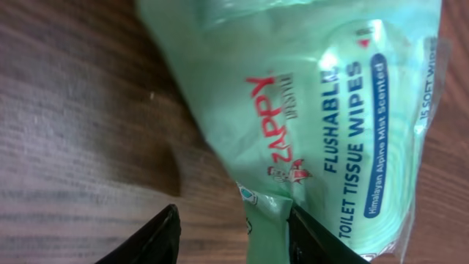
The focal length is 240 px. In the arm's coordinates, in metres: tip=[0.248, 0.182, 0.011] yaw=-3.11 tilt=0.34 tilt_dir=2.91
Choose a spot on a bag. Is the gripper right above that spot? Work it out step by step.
Bag: pixel (310, 75)
Going straight down, the gripper lands at: (218, 186)
Gap right in the picture: about 0.027 m
Gap up in the picture: about 0.055 m
Picture right, in the arm's axes = (cos(yaw), sin(yaw)) = (cos(-3.11), sin(-3.11)) = (-1.000, -0.032)
Picture up, in the arm's axes = (-sin(yaw), cos(yaw)) = (0.032, -1.000)
Move = gap right * picture right + gap up * picture up = 0.027 * (-1.000, -0.032) + 0.055 * (0.032, -1.000) = (-0.025, -0.056) m
Target = tip + move = (0.248, 0.182) + (-0.025, -0.056) = (0.223, 0.126) m
Distance to move = sqrt((-0.025)^2 + (-0.056)^2) = 0.061 m
Lined up (within 0.02 m)? 0.061 >= 0.02, so no
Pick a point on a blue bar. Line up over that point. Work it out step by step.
Blue bar: pixel (379, 73)
Going straight down, the gripper lands at: (218, 186)
Gap right in the picture: about 0.049 m
Gap up in the picture: about 0.055 m
Picture right, in the arm's axes = (cos(yaw), sin(yaw)) = (cos(-3.11), sin(-3.11)) = (-1.000, -0.032)
Picture up, in the arm's axes = (-sin(yaw), cos(yaw)) = (0.032, -1.000)
Move = gap right * picture right + gap up * picture up = 0.049 * (-1.000, -0.032) + 0.055 * (0.032, -1.000) = (-0.047, -0.057) m
Target = tip + move = (0.248, 0.182) + (-0.047, -0.057) = (0.201, 0.125) m
Distance to move = sqrt((-0.047)^2 + (-0.057)^2) = 0.074 m
Lined up already (within 0.02 m)? 0.074 >= 0.02, so no
